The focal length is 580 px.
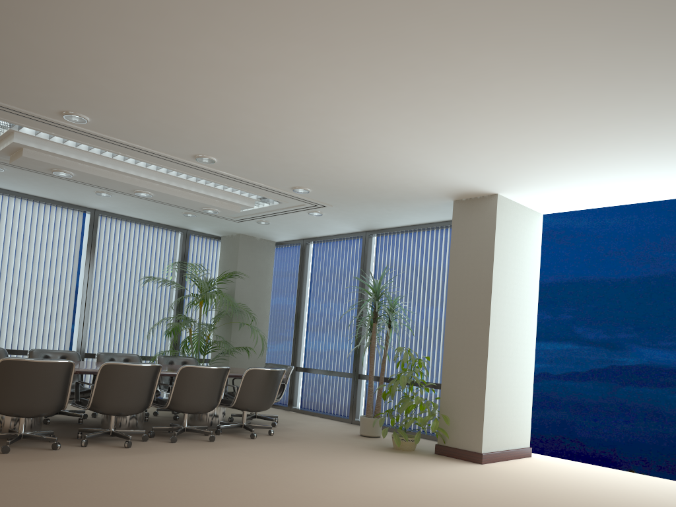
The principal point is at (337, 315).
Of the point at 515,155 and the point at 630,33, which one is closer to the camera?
the point at 630,33

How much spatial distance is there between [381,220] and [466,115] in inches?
152

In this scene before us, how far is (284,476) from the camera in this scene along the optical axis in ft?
16.8

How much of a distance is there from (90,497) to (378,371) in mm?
5437

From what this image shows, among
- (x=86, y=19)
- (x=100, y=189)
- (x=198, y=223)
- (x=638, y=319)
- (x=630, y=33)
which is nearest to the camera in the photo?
(x=630, y=33)

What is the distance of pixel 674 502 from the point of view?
5276mm

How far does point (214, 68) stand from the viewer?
4088 mm

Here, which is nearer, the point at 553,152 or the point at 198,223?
the point at 553,152

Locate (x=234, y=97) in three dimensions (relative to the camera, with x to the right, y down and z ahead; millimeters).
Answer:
(-811, -1701, 4542)

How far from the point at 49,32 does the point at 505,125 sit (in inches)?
132

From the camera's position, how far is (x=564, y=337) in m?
30.7

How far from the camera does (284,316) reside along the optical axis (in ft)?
35.3

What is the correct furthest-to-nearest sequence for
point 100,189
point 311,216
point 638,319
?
point 638,319 → point 311,216 → point 100,189

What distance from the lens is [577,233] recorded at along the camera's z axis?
30.9 m

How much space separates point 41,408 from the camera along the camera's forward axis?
17.5ft

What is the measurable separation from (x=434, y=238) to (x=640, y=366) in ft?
83.0

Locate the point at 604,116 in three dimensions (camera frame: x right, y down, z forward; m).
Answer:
(2.00, -1.50, 4.38)

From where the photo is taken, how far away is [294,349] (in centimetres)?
1022

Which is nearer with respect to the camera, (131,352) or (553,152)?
(553,152)

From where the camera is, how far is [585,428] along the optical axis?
1178 inches

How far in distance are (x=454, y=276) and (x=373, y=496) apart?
125 inches

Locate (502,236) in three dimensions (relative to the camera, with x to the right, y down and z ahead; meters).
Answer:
(1.88, -0.90, 6.68)

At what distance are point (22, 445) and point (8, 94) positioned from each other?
3179 millimetres
